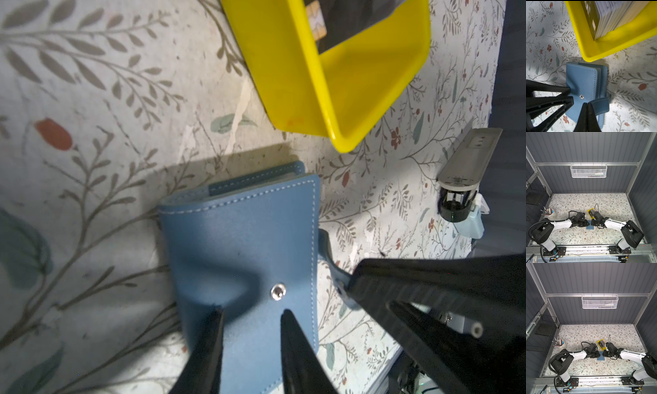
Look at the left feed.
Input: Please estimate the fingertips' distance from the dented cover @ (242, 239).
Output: 36 mm
